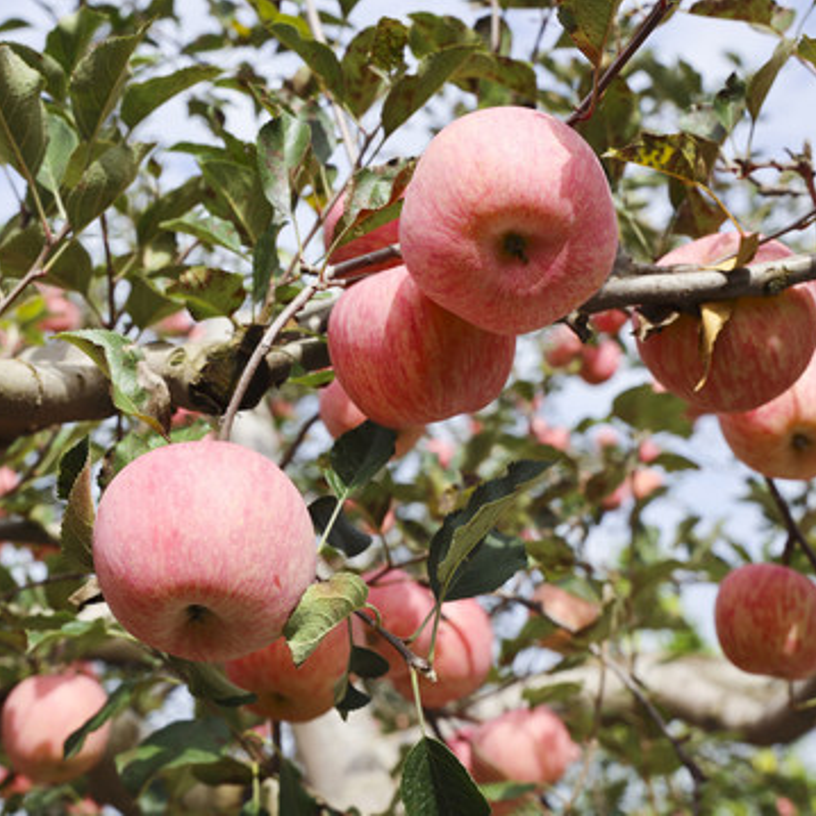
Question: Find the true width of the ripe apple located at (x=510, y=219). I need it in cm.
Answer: Looks like 8.3 centimetres.

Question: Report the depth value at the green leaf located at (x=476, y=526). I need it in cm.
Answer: It's 52.8 centimetres away.

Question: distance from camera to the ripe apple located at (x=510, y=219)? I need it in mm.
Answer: The ripe apple located at (x=510, y=219) sits about 522 millimetres away.

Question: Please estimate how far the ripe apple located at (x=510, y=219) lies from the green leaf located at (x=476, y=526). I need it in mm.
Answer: Estimated: 114 millimetres.

